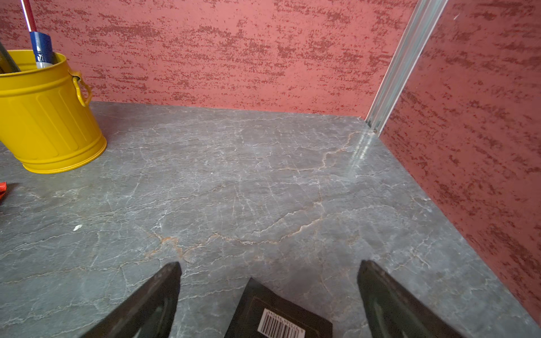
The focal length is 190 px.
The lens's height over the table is 19.3 cm.
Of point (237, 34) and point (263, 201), point (263, 201) is lower.
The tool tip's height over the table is 9.4 cm.
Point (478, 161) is 4.7 cm above the table.
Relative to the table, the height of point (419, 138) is 1.8 cm.
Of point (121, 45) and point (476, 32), point (121, 45) is lower.
